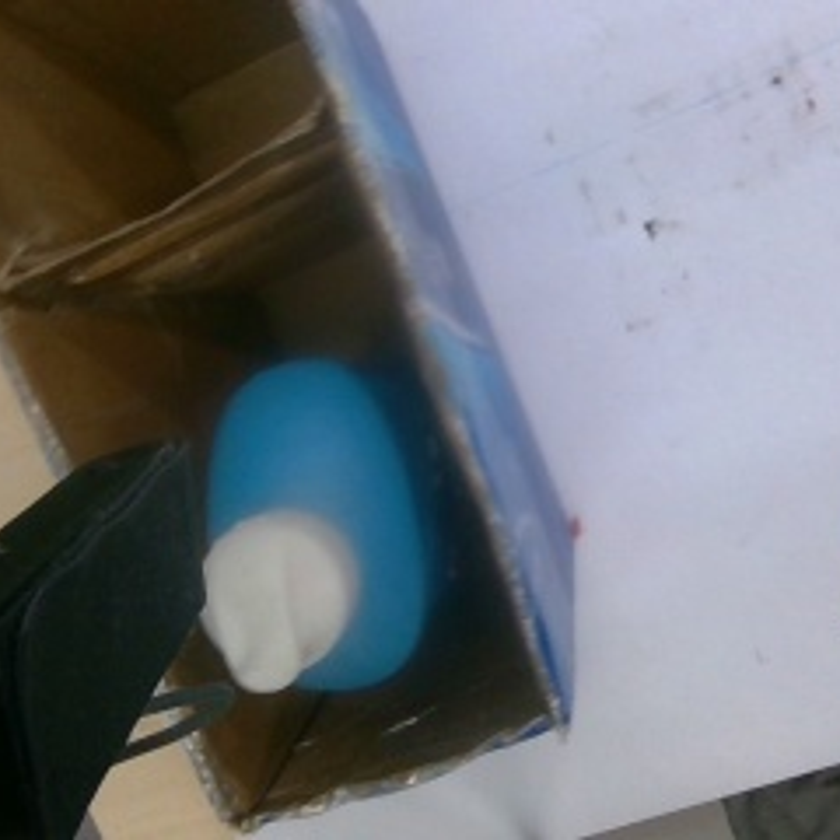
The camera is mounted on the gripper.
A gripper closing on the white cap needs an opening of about 3.2 cm.
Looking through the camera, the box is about 30.9 cm away.
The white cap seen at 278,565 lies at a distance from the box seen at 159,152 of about 22.6 cm.
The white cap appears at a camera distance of 15.1 cm.
